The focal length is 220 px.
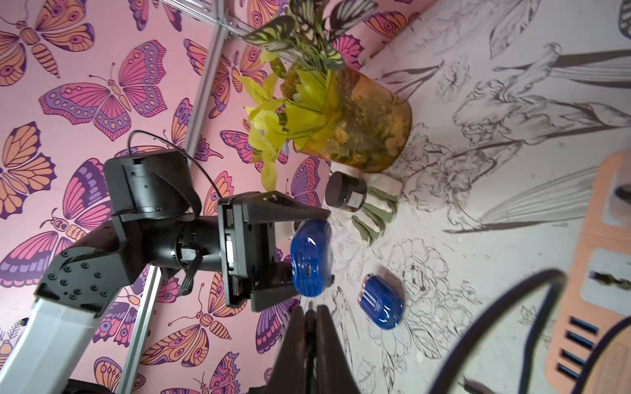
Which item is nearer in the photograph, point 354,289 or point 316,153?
point 316,153

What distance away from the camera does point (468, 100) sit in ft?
0.968

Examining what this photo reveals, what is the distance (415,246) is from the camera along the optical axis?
1.047 feet

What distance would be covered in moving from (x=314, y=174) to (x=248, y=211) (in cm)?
55.1

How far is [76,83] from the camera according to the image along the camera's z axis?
539 mm

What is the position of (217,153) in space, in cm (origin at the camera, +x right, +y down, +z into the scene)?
(-26.9, -10.8, 64.5)

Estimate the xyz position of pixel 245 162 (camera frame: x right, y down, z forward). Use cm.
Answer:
(-19.6, -8.7, 67.1)

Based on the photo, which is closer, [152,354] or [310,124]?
[310,124]

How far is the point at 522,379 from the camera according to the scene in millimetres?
189

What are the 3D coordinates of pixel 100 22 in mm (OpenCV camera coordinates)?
(-518, -395, 549)

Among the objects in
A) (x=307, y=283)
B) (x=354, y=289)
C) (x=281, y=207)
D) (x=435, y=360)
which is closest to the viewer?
(x=307, y=283)

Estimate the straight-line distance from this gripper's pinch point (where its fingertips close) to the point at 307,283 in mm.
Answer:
85

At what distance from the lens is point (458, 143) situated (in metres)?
0.295

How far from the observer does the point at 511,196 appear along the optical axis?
22.5 centimetres

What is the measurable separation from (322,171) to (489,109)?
1.682 feet

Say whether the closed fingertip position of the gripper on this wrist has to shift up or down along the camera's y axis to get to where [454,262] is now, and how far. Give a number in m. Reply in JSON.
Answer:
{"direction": "down", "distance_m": 0.026}

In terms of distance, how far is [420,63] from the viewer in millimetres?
400

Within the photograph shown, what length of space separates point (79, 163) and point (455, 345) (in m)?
0.821

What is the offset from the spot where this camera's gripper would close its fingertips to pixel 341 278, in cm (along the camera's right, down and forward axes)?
(6.8, 12.0, 38.2)

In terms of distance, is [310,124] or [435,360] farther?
[310,124]

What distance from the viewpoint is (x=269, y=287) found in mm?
210

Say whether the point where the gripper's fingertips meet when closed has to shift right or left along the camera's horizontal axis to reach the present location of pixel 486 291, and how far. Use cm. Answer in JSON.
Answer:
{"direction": "right", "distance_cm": 18.0}

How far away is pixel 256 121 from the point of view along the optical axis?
0.329 metres

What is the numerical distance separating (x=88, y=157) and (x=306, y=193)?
0.576 metres

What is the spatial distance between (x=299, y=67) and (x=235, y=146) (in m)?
0.360

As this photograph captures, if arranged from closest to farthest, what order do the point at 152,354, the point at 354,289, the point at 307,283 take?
the point at 307,283 → the point at 354,289 → the point at 152,354

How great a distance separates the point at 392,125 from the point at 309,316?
353 mm
